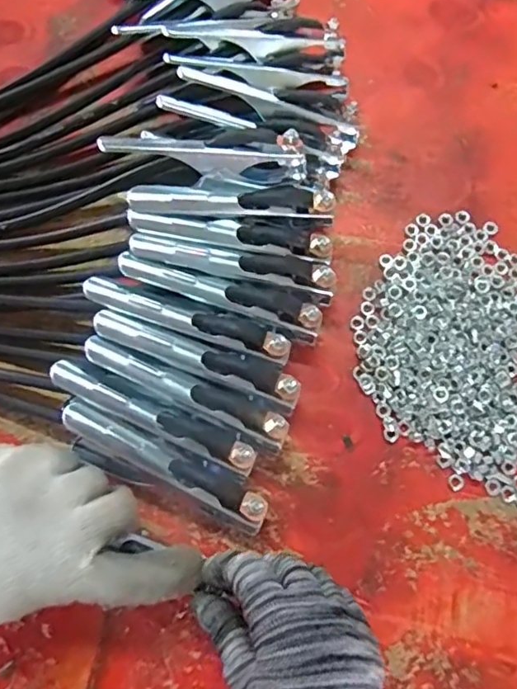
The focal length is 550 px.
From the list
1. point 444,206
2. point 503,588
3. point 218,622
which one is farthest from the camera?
point 444,206

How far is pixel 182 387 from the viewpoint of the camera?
35.8cm

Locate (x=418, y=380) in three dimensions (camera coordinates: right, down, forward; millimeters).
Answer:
(110, 23, 381)

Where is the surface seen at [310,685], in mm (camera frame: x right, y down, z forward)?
(23, 149, 257)

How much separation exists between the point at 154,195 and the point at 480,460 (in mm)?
278

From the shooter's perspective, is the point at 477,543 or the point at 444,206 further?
the point at 444,206

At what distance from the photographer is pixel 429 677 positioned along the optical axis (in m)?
0.363

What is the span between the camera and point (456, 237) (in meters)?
0.404

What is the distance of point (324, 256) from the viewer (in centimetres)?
37.4

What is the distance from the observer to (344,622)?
0.919 ft

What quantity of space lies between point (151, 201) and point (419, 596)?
309 mm

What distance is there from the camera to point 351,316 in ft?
1.312

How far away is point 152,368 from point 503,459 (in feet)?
0.786

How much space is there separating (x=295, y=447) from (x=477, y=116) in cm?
29.5

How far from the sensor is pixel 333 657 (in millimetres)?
265

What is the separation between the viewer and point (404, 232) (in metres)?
0.408

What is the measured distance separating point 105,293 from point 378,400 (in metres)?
0.197

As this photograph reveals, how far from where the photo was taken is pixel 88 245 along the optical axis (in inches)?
16.15

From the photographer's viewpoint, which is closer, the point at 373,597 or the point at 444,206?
the point at 373,597

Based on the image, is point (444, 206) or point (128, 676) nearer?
point (128, 676)

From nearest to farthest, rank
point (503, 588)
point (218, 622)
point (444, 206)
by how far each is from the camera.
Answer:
point (218, 622)
point (503, 588)
point (444, 206)

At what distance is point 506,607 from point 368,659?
0.444ft

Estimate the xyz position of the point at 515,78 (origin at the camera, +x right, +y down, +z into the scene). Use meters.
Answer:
(0.209, -0.216, 0.430)
